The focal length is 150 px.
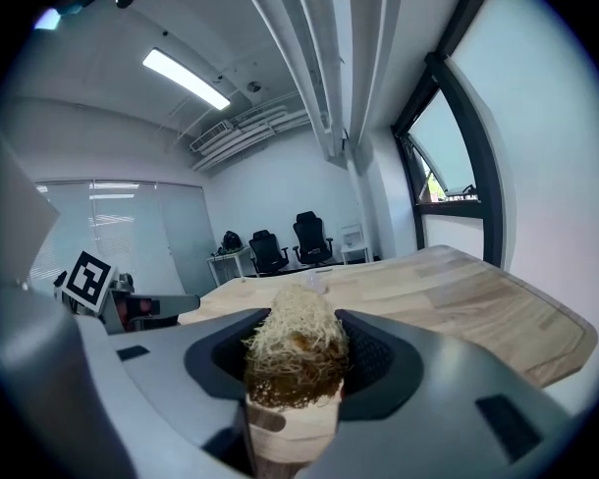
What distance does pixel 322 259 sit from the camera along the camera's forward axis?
7.382ft

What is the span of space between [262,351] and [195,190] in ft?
12.444

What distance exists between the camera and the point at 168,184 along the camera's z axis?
2.202 metres

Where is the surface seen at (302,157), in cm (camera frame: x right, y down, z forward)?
(6.1, -155.4, 258.6)

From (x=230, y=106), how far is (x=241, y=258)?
301.1cm

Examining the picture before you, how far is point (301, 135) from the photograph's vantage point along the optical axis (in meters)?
2.515

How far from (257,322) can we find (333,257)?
106.36 inches

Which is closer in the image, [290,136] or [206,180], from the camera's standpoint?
[290,136]

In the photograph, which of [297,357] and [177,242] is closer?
[297,357]

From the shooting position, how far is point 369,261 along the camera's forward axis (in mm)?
2147

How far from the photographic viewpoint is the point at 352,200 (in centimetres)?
248.7

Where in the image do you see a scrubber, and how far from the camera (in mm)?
(294,334), 77 mm

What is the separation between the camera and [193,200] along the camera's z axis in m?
2.781

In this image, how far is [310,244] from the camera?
2.603 m

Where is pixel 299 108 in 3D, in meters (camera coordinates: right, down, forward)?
(-0.001, -2.265, 2.052)

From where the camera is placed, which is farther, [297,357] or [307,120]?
[307,120]

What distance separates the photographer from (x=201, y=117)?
1.655m

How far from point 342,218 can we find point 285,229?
1.093 m
